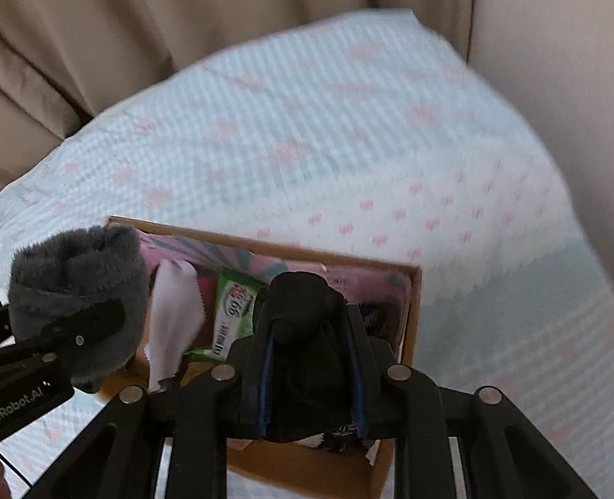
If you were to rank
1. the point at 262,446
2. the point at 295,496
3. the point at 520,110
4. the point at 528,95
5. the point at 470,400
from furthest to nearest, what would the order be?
1. the point at 520,110
2. the point at 528,95
3. the point at 295,496
4. the point at 262,446
5. the point at 470,400

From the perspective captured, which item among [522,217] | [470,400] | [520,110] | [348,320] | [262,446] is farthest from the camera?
[520,110]

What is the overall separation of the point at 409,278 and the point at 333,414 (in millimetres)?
124

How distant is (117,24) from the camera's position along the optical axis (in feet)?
1.359

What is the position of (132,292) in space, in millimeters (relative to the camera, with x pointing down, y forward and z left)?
(24, 144, 94)

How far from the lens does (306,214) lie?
331 mm

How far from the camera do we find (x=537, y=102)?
39.6 centimetres

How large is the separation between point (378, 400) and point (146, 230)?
25.8 cm

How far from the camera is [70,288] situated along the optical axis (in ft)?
0.377

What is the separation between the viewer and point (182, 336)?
0.252 m

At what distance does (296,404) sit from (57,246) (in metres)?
0.144

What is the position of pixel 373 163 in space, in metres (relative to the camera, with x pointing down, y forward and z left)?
(-0.099, 0.339, -0.077)

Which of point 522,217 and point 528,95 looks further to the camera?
point 528,95

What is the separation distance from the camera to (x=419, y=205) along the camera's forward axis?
30.5 cm

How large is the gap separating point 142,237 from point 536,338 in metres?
0.410

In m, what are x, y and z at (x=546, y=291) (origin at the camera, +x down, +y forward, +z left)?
(0.046, 0.236, -0.243)

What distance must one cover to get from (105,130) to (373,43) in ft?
1.655

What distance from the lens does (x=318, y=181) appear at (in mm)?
345

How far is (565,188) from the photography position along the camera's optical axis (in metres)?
0.274

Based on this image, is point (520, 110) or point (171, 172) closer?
point (171, 172)

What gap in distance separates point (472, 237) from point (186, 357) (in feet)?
0.972

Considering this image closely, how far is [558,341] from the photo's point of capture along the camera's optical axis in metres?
0.215

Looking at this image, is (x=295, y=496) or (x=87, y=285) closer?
(x=87, y=285)
